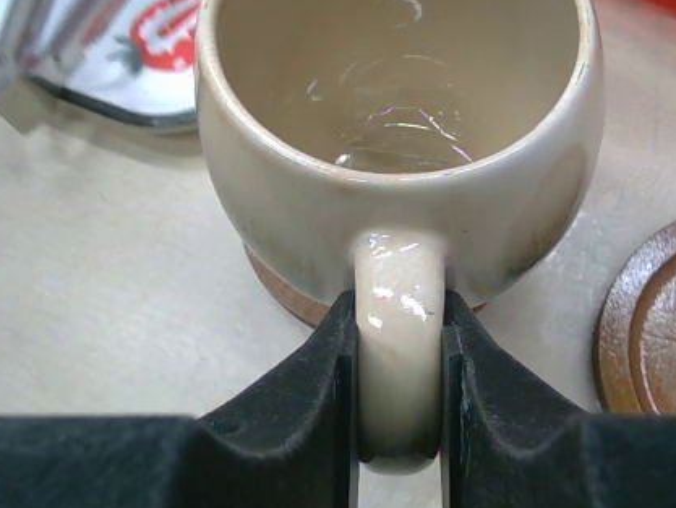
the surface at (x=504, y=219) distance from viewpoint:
0.126 m
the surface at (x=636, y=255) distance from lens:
0.209 m
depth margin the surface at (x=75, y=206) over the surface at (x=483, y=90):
0.099 m
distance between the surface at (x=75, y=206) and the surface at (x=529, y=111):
0.195 m
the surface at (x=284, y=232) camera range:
0.134 m
